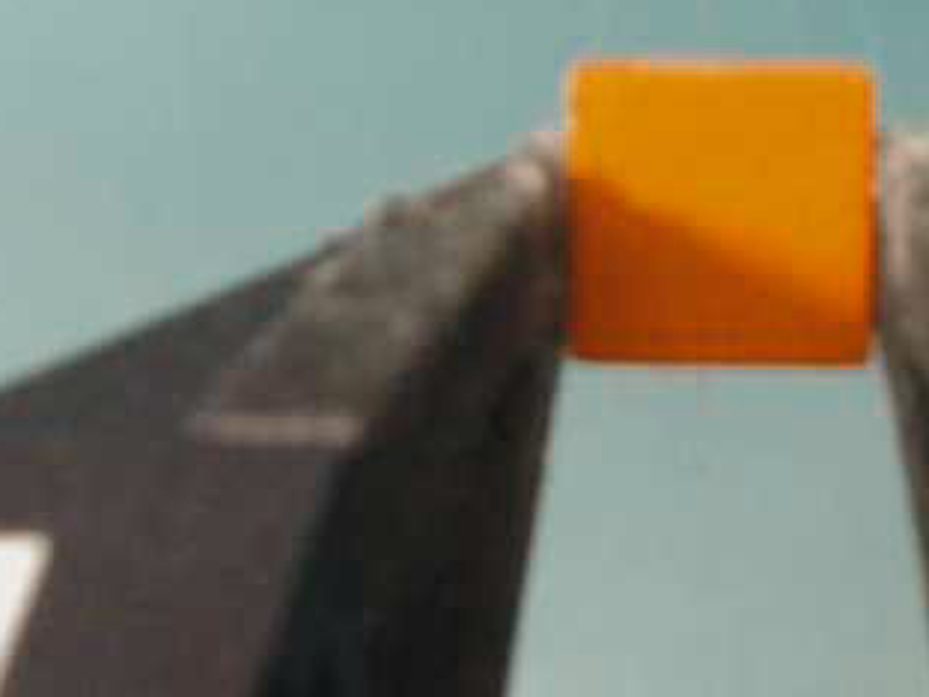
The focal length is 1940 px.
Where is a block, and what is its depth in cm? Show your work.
Position in the image: (722, 207)
Endpoints: (720, 64), (720, 364)
Size in the image = 364 - 64 = 300 px
Physical size: about 2.4 cm
Distance = focal length * physical size / size in the image = 1940 * 2.4 / 300 = 15.5 cm
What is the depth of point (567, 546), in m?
0.242
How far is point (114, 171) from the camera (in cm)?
23.7
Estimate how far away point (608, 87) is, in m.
0.150
